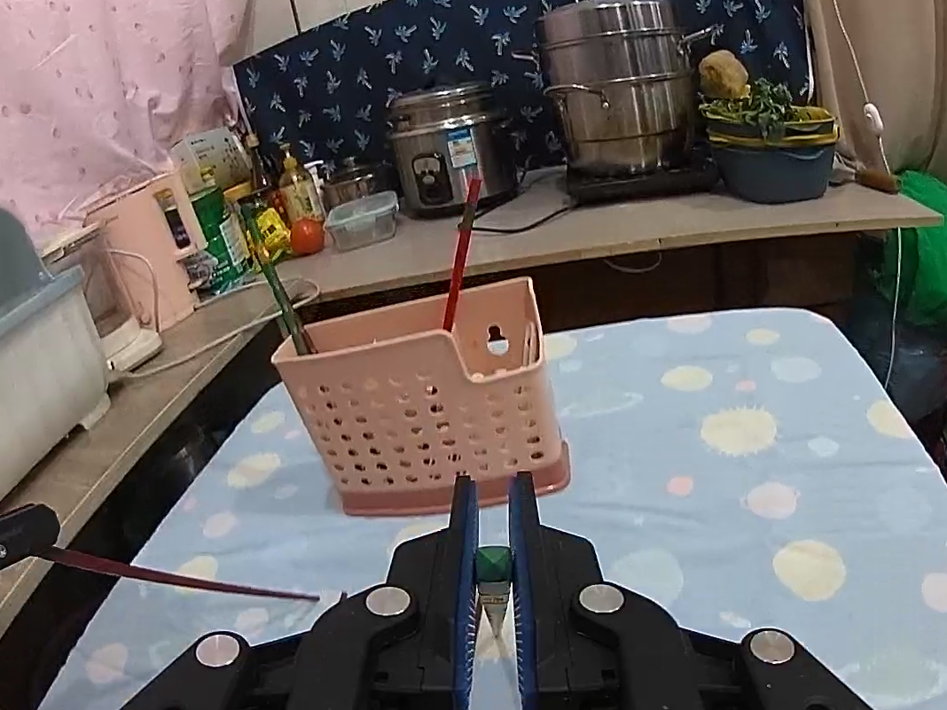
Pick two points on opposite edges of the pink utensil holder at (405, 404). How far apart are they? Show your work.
Real size ≈ 16.0 cm
Edges: (398, 304), (443, 511)
Size in the image = √((443 - 398)² + (511 - 304)²) = 212 px
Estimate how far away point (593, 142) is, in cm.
92.1
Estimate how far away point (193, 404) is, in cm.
75.0
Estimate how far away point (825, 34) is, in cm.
88.8
